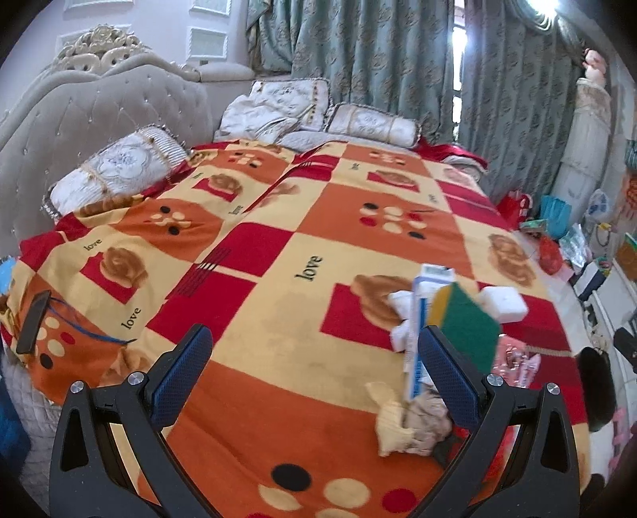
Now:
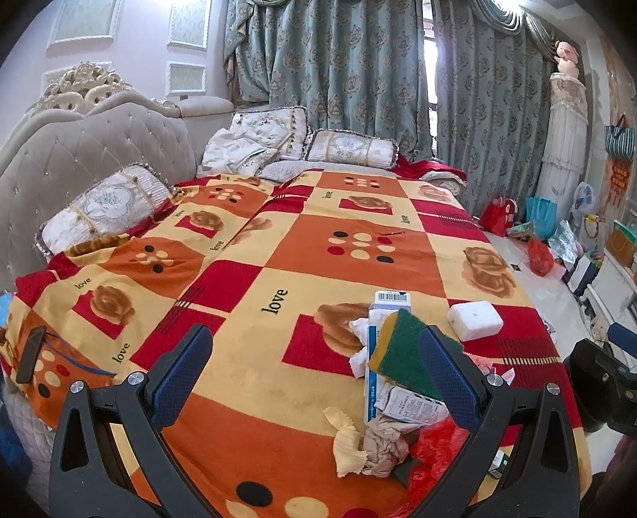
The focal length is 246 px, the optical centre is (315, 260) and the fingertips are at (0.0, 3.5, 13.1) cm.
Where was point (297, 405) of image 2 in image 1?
[338, 378]
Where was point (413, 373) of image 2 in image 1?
[470, 349]
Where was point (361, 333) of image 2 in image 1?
[402, 306]
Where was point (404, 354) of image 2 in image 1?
[460, 328]
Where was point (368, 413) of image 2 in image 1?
[412, 389]
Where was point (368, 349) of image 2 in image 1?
[415, 322]
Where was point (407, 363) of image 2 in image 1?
[463, 337]
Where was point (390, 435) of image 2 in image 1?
[438, 411]
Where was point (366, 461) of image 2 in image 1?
[411, 438]
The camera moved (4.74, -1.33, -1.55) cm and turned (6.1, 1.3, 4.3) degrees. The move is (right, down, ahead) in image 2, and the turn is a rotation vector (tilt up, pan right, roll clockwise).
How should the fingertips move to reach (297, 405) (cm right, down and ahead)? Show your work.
In image 1: (338, 378)
Lens distortion: too large to triangulate
Estimated depth ≈ 23.4 cm
Right of the camera ≈ -1.9 cm
Down from the camera ≈ 15.7 cm
Offset = (right, down, depth) - fingertips = (-1.9, 15.7, 23.4) - (0.0, 3.5, 13.1) = (-1.9, 12.2, 10.3) cm
Between the fingers? no
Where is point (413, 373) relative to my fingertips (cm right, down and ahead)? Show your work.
In image 1: (470, 349)
Lens distortion: too large to triangulate
Estimated depth ≈ 19.5 cm
Right of the camera ≈ 9.0 cm
Down from the camera ≈ 10.4 cm
Offset = (right, down, depth) - fingertips = (9.0, 10.4, 19.5) - (0.0, 3.5, 13.1) = (9.0, 6.9, 6.4) cm
Between the fingers? no
